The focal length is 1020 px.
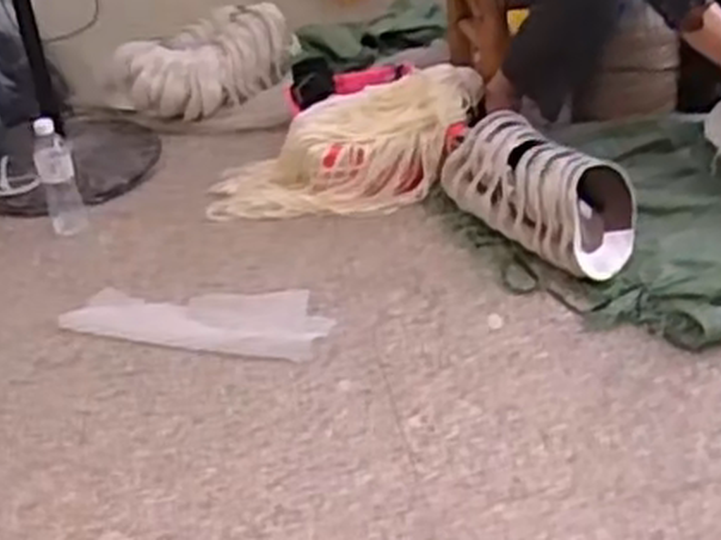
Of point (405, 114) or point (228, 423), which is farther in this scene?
point (405, 114)

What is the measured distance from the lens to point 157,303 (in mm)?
1598

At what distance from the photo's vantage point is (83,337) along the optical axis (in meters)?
1.523

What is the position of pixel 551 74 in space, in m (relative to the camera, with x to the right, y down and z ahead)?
(0.340, -0.348, 1.812)

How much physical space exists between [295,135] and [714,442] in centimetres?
91.6

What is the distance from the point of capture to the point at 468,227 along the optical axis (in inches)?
66.80

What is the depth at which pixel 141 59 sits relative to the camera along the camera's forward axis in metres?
2.071

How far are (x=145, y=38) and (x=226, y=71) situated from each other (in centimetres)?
20.2

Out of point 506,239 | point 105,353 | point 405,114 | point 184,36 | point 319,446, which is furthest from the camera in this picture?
point 184,36

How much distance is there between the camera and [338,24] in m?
2.243

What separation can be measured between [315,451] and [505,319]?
373 millimetres

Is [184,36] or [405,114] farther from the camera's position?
[184,36]

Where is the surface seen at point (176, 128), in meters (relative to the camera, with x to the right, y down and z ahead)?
(-0.378, -0.291, 2.081)

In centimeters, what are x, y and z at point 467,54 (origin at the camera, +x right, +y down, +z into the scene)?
(23.9, -48.4, 227.9)

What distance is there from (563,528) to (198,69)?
4.217 feet

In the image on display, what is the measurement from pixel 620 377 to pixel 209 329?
0.601 m

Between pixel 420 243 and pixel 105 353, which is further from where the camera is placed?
pixel 420 243

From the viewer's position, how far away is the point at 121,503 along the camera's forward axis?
4.053 ft

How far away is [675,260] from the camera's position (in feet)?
5.006

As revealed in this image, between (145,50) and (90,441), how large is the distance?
3.353 feet

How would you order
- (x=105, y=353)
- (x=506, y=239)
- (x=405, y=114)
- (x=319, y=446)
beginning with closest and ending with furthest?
(x=319, y=446), (x=105, y=353), (x=506, y=239), (x=405, y=114)

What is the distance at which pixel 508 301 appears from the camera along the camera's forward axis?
5.046ft

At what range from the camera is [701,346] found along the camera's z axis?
140.3cm
